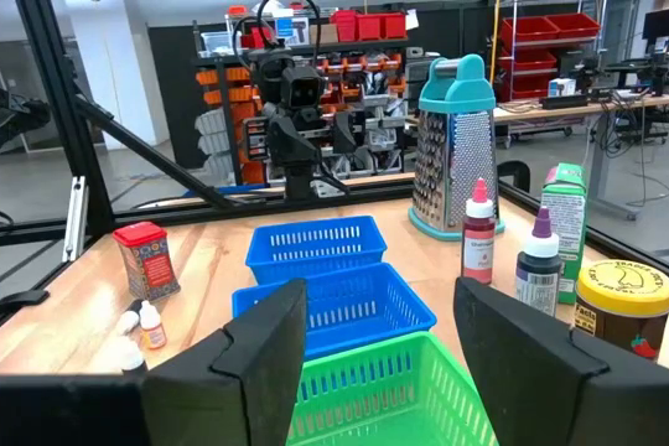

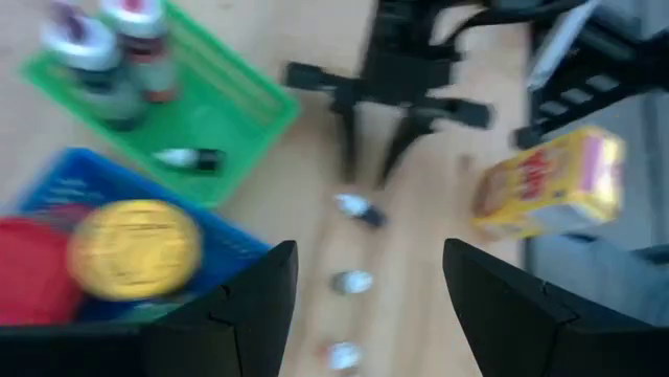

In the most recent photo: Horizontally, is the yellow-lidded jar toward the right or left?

left

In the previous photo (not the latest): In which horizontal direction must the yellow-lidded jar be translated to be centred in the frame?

left

